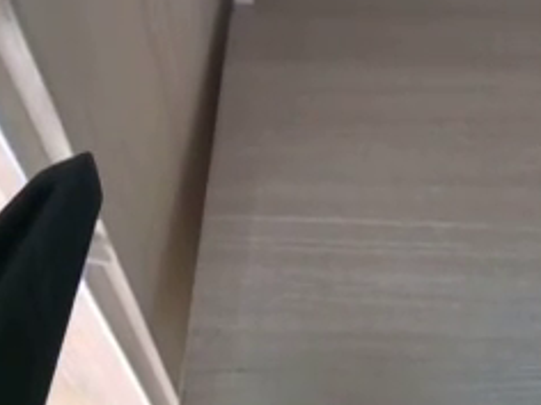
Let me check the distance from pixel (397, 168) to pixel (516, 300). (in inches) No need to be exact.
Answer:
The distance is about 5 inches.
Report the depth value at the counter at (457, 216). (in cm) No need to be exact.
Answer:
Somewhere near 48 centimetres.
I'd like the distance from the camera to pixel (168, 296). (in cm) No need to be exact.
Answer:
That's 48 centimetres.
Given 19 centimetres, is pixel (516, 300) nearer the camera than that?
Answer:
No
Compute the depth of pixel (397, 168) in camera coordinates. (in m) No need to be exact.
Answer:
About 0.50 metres from the camera.
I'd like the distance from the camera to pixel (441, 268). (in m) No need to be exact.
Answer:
Approximately 0.46 metres.
